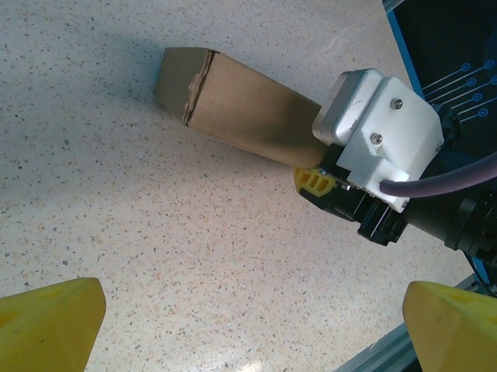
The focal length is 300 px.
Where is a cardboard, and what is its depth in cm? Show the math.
Position in the image: (218, 96)
Edges: (228, 142), (257, 72)
Size in pixels = sqrt((257 - 228)^2 + (142 - 72)^2) = 76 px
Actual size: about 5.0 cm
Distance = focal length * actual size / size in pixels = 300 * 5.0 / 76 = 19.7 cm
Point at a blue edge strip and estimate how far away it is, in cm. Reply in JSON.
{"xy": [401, 43], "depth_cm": 76.0}
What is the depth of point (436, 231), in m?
0.185
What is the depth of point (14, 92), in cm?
25.5
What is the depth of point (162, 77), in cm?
30.7
